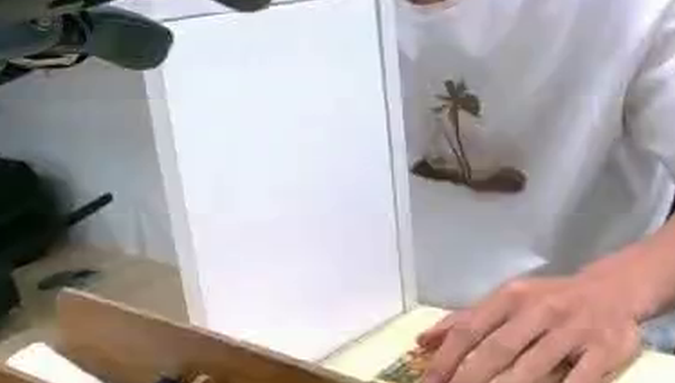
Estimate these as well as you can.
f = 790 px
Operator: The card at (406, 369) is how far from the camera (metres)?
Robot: Approx. 0.513 m
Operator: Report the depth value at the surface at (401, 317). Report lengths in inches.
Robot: Approx. 23.1 in
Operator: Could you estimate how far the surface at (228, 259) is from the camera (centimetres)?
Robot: Approx. 45.4 cm
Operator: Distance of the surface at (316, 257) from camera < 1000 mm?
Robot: Yes
